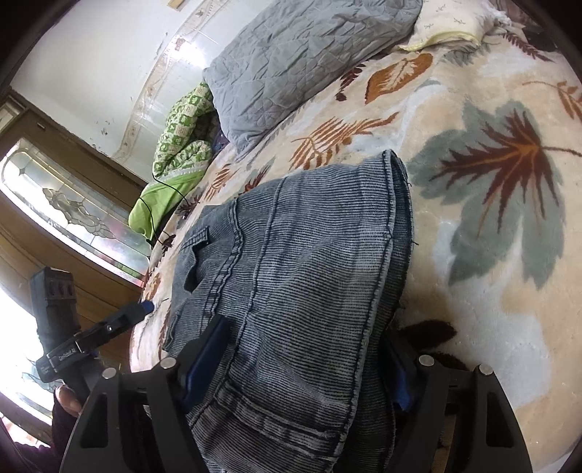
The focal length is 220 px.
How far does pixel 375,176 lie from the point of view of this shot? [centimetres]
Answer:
Close to 9.4 centimetres.
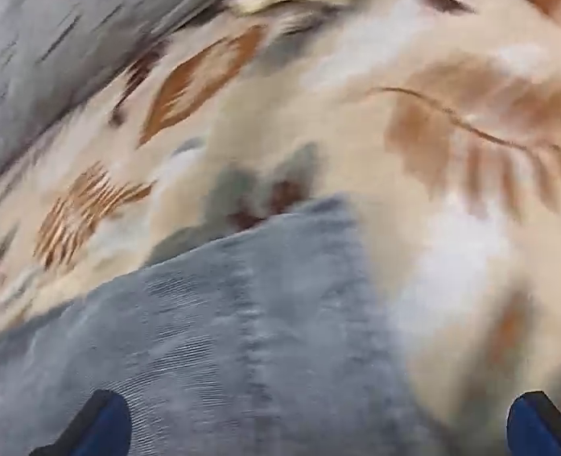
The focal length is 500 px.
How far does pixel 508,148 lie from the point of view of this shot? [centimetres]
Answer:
Close to 23.9 centimetres.
